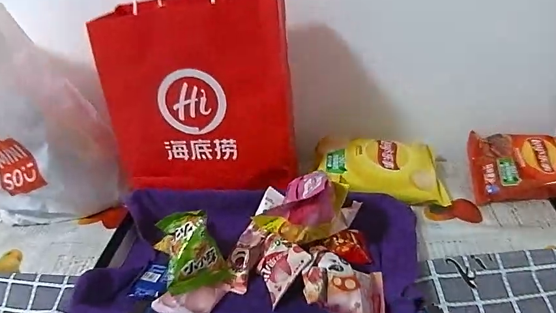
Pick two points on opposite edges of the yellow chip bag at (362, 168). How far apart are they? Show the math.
Physical span ≈ 16.5 cm
Endpoints: (317, 164), (437, 175)
Apparent span = √((437 - 317)² + (175 - 164)²) = 121 px
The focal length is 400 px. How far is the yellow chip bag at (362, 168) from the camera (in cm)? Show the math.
Distance = focal length · physical span / apparent span = 400 · 16.5 / 121 = 54.5 cm
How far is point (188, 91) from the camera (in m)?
0.44
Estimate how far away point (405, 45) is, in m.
0.53
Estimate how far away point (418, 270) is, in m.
0.42
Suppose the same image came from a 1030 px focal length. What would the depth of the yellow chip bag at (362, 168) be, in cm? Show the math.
Distance = focal length · physical span / apparent span = 1030 · 16.5 / 121 = 140.5 cm
